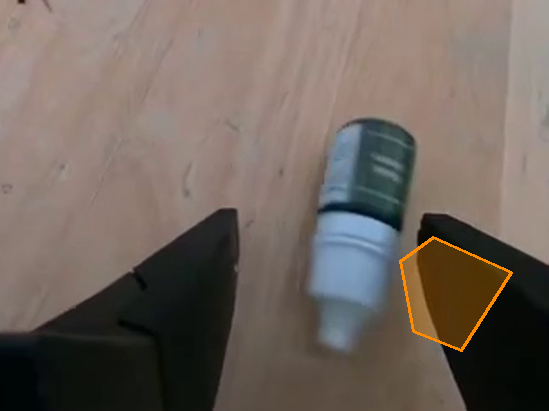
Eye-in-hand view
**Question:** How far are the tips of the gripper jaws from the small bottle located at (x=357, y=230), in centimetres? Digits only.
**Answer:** 1.2

